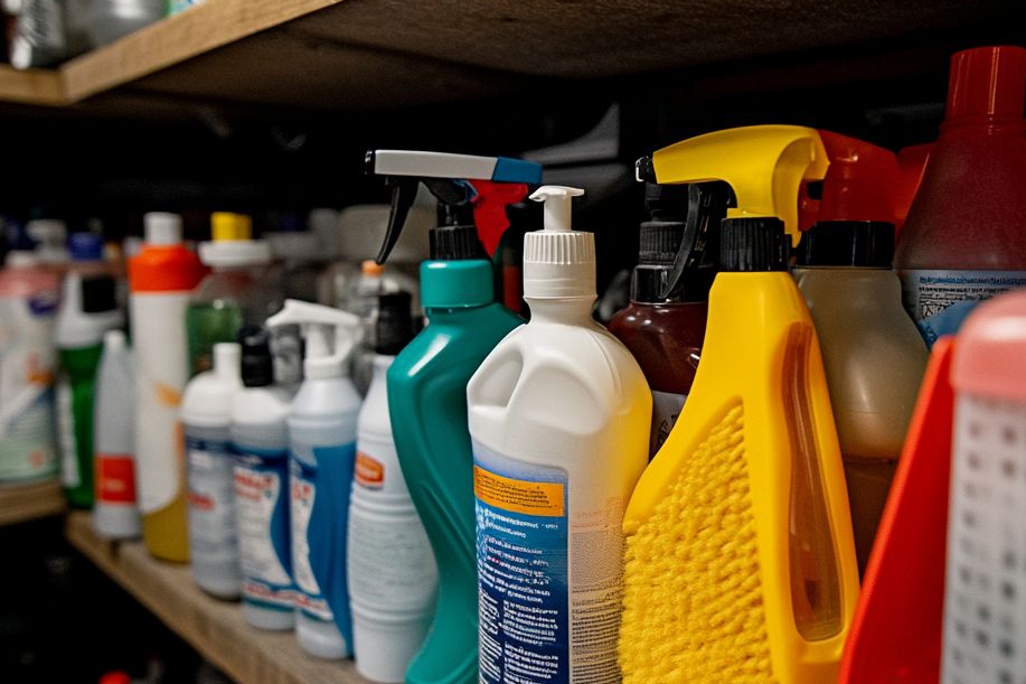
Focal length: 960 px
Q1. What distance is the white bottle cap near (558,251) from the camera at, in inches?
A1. 16.0 in

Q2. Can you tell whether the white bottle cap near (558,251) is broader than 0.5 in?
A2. Yep

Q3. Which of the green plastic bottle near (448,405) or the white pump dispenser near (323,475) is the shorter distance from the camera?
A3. The green plastic bottle

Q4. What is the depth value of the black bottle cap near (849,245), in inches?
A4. 15.1 in

